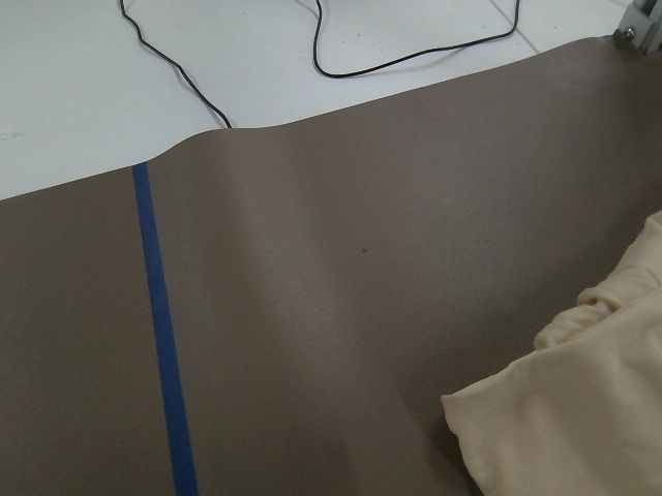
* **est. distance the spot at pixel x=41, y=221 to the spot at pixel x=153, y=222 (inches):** 2.9
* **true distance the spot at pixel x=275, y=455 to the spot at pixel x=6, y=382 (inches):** 5.8
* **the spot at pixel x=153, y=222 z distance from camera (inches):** 11.7
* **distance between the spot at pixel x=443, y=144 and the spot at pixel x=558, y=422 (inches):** 7.3
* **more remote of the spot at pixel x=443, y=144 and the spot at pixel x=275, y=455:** spot at pixel x=443, y=144
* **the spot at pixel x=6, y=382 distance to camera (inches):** 9.8
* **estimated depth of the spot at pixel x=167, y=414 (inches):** 9.3
